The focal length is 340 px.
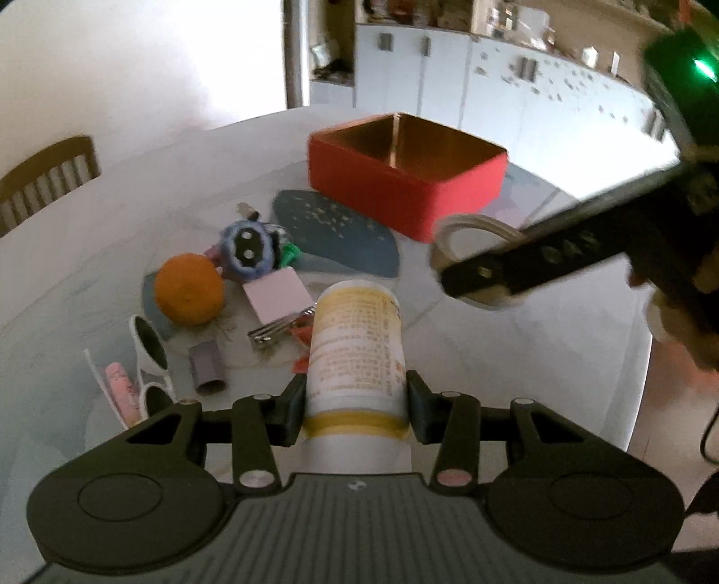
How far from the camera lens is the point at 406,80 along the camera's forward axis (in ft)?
6.664

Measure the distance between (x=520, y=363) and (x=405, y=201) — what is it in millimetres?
174

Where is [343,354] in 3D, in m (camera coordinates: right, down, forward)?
(-0.005, 0.021, 0.127)

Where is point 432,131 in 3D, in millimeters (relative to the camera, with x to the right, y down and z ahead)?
(107, -236, 422)

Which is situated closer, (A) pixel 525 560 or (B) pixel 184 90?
(A) pixel 525 560

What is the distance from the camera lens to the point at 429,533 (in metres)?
0.045

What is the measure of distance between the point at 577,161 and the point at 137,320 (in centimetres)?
212.6

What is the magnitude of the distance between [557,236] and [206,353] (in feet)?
0.689

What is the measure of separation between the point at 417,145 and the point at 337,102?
266.1cm

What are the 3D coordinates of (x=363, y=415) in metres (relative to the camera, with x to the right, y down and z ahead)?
(0.003, 0.039, 0.110)

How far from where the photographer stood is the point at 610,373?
0.700 ft

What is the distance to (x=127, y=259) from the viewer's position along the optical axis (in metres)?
0.295

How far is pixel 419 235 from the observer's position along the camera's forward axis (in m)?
0.312

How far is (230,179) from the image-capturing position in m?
0.411

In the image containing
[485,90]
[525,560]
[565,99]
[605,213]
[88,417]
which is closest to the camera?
[525,560]

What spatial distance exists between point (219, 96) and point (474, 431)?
1.416 m

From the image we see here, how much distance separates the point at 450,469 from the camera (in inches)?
2.47

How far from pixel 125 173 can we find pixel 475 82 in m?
2.041

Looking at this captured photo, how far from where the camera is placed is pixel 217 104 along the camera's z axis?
3.567ft

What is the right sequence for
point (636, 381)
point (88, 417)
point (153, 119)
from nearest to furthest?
point (88, 417) < point (636, 381) < point (153, 119)

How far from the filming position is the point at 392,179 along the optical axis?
294mm

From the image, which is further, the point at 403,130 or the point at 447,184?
the point at 403,130

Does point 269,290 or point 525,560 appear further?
point 269,290
